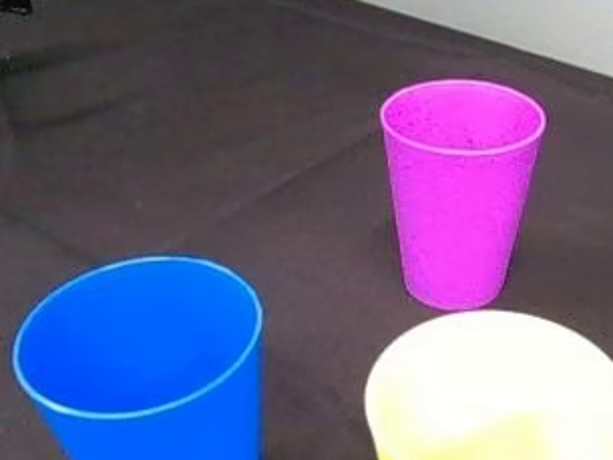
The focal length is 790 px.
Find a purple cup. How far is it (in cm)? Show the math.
Position in the image: (455, 187)
Edges: (392, 195), (525, 195)
Apparent size = 525 - 392 = 133 px
Physical size: about 5.2 cm
Distance from the camera = focal length * physical size / apparent size = 790 * 5.2 / 133 = 30.9 cm
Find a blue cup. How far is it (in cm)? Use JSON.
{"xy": [139, 358], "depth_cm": 24.7}
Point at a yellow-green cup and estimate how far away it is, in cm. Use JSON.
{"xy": [501, 412], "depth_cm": 22.8}
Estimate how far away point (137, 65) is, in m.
0.54
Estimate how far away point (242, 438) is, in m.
0.22
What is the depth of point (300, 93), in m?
0.51
